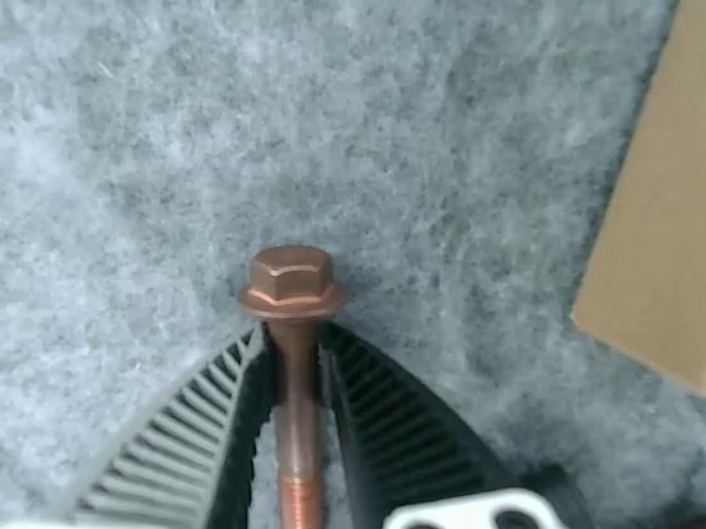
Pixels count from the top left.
- Let me know the depth of the spot at column 611, row 309. Use cm. Roughly is fine.
- The depth is 10 centimetres.
- how far past the spot at column 152, row 506 is the spot at column 19, row 422, depth-wise
Use cm. Roughly is fine.
- Estimated 4 centimetres.
- Could you estimate how far the spot at column 276, row 431 is from the camera? Use cm. Roughly is fine.
- The spot at column 276, row 431 sits about 12 centimetres away.
